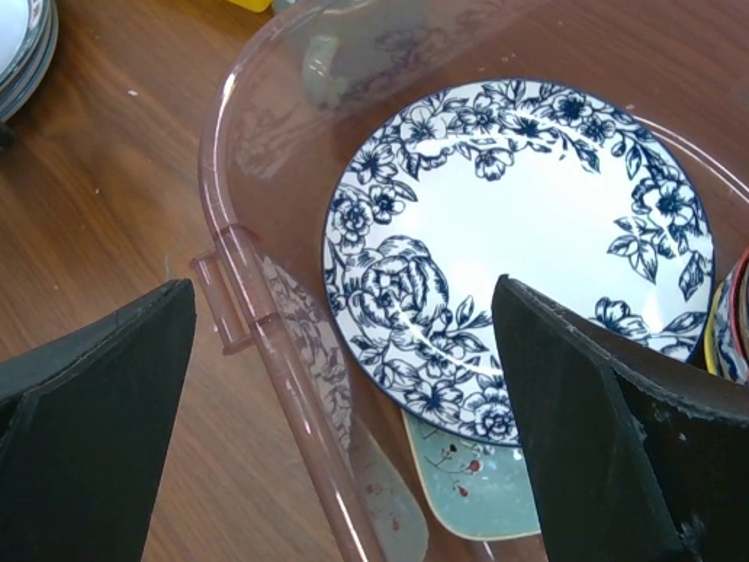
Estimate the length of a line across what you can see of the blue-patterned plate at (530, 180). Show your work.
Actual size: about 21.5 cm
Opposite edges: (342, 335), (680, 166)
Size in the image = sqrt((680 - 342)^2 + (335 - 166)^2) = 378 px
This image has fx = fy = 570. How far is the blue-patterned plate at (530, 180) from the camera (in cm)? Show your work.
Depth = focal length * actual size / size in the image = 570 * 21.5 / 378 = 32.4 cm
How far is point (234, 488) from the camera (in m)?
0.356
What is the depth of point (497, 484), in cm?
31.9
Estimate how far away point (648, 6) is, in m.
0.315
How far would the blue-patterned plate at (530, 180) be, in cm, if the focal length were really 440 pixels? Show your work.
Depth = focal length * actual size / size in the image = 440 * 21.5 / 378 = 25.0 cm
